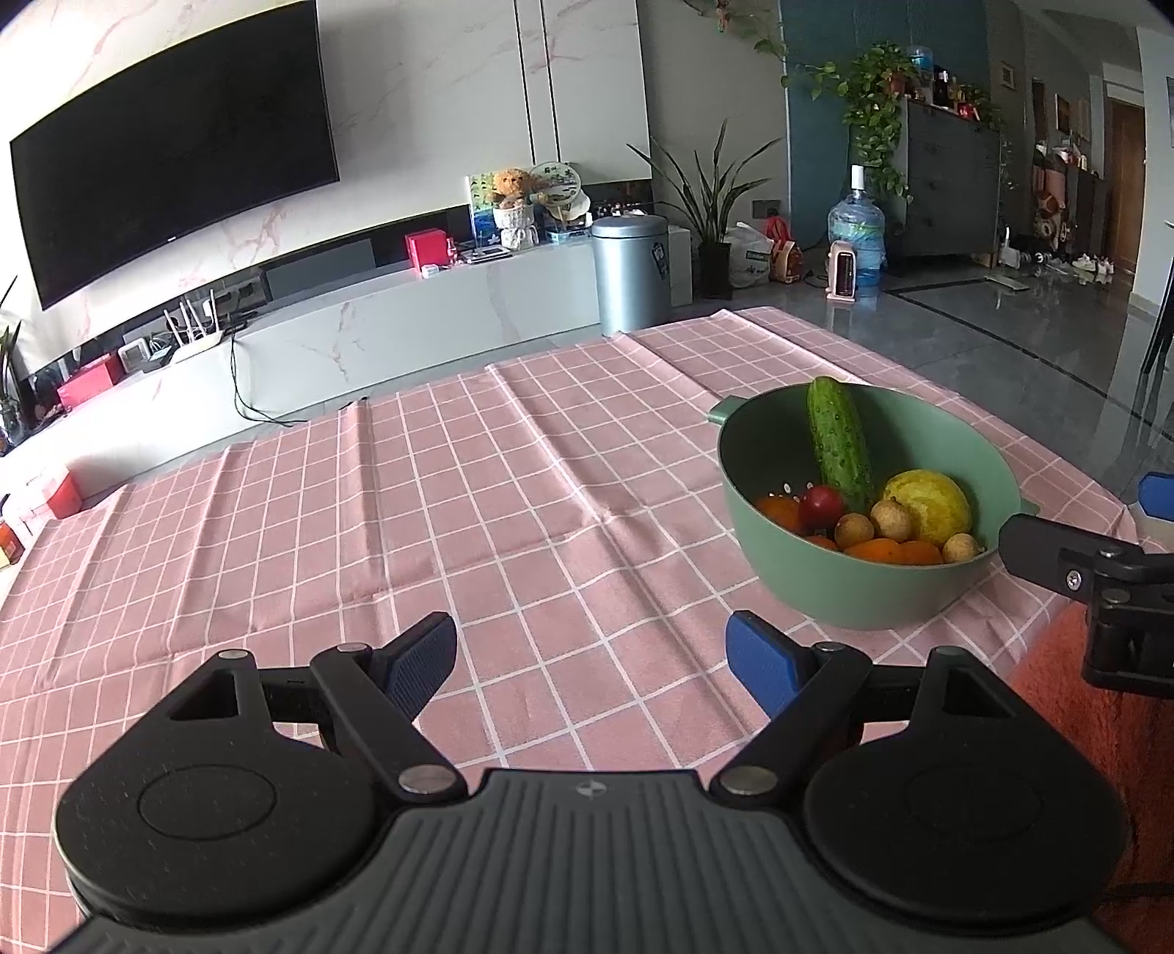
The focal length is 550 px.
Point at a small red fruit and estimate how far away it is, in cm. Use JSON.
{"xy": [820, 507], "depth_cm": 30.4}
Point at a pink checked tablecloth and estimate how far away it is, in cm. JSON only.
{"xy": [441, 514], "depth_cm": 42.3}
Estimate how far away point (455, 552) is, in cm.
38.0
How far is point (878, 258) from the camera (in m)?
2.130
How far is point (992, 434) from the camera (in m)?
0.439
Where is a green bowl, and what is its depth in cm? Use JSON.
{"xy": [866, 588], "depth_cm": 24.3}
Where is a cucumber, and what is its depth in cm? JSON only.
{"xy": [839, 445], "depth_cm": 33.0}
